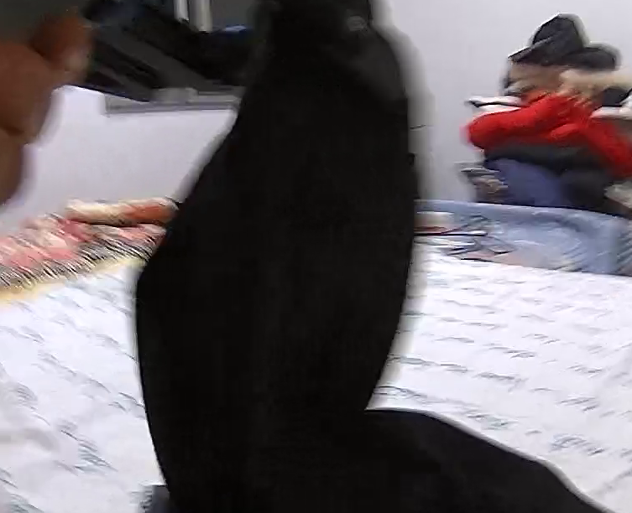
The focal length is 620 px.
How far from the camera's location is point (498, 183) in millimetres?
2316

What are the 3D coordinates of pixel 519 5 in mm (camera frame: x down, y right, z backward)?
(-1274, 1042, -2839)

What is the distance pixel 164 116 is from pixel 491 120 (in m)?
1.434

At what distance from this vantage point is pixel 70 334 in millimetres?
630

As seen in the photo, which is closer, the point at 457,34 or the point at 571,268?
the point at 571,268

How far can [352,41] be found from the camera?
0.606 ft

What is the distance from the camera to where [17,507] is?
0.288 m

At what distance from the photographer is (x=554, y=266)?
46.46 inches

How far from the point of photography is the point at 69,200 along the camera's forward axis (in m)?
2.475

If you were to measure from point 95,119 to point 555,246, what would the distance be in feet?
6.507

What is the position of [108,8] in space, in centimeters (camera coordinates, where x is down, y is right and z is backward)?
(-8.0, -6.1, -17.7)

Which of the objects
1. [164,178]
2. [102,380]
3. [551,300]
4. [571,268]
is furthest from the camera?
[164,178]

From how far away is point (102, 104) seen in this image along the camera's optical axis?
2.559m

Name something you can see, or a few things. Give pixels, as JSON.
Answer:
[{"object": "black fabric pants", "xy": [285, 253]}]

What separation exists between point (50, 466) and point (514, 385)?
1.116ft

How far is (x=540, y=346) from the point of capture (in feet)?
1.793

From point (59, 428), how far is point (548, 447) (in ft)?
1.074

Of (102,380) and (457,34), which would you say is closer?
(102,380)
